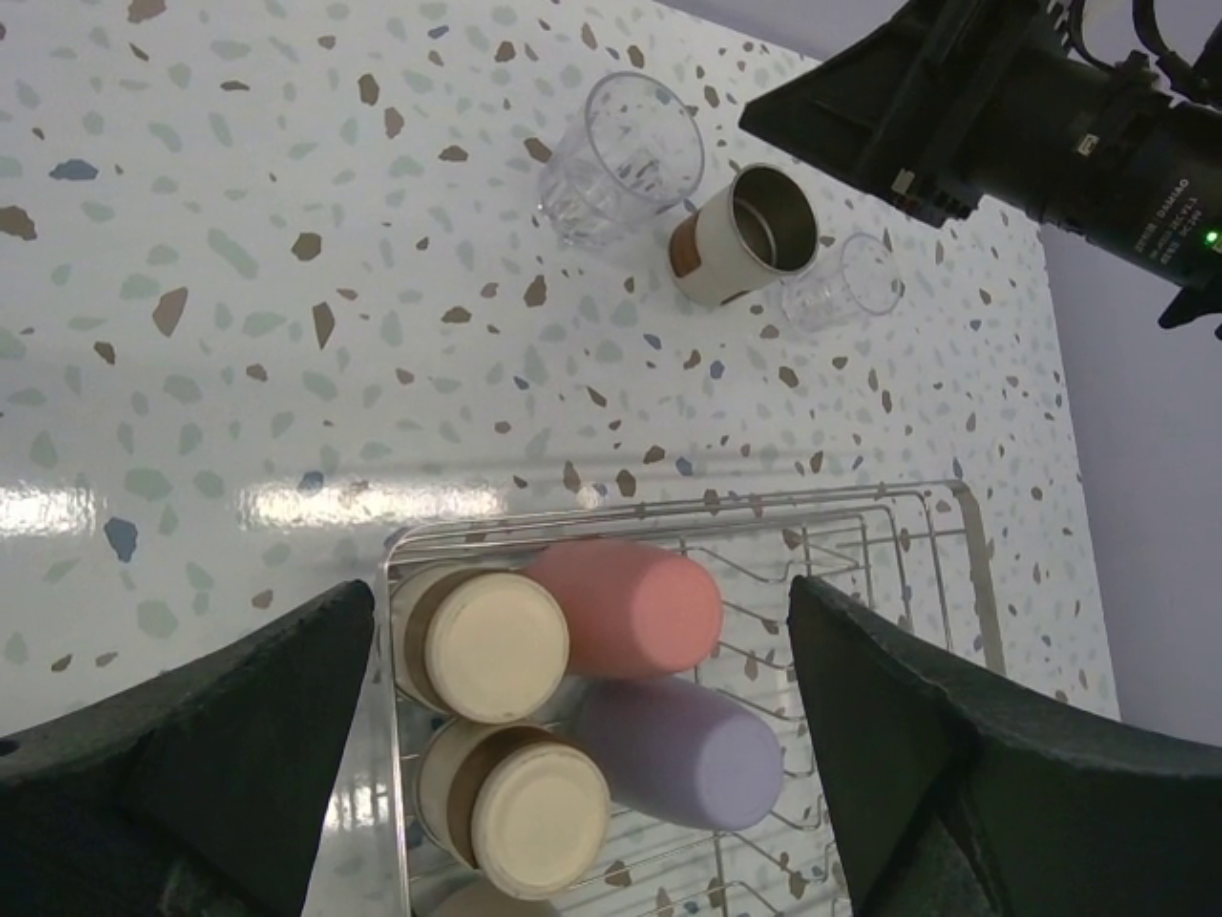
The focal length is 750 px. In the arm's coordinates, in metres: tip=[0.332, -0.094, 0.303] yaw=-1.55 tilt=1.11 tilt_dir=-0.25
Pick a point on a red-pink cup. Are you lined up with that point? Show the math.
Red-pink cup: pixel (638, 602)
Where the gripper would land if lowered straight down: (339, 604)
Gap right in the picture ~ 0.107 m
Gap up in the picture ~ 0.000 m
Picture right, in the arm's axes = (cos(yaw), sin(yaw)) = (cos(-1.55), sin(-1.55)) = (0.021, -1.000)
Picture up, in the arm's axes = (-sin(yaw), cos(yaw)) = (1.000, 0.021)
Move = gap right * picture right + gap up * picture up = 0.107 * (0.021, -1.000) + 0.000 * (1.000, 0.021) = (0.002, -0.107) m
Target = tip + move = (0.332, -0.094) + (0.002, -0.107) = (0.334, -0.201) m
Distance to move = sqrt(0.002**2 + (-0.107)**2) = 0.107 m
Lined up (within 0.02 m)? 0.107 >= 0.02, so no
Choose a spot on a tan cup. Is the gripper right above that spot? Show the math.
Tan cup: pixel (510, 797)
Where the gripper would land if lowered straight down: (339, 604)
Gap right in the picture ~ 0.057 m
Gap up in the picture ~ -0.082 m
Picture right, in the arm's axes = (cos(yaw), sin(yaw)) = (cos(-1.55), sin(-1.55)) = (0.021, -1.000)
Picture up, in the arm's axes = (-sin(yaw), cos(yaw)) = (1.000, 0.021)
Move = gap right * picture right + gap up * picture up = 0.057 * (0.021, -1.000) + (-0.082) * (1.000, 0.021) = (-0.081, -0.059) m
Target = tip + move = (0.332, -0.094) + (-0.081, -0.059) = (0.251, -0.153) m
Distance to move = sqrt((-0.081)**2 + (-0.059)**2) = 0.100 m
Lined up (within 0.02 m)? 0.100 >= 0.02, so no
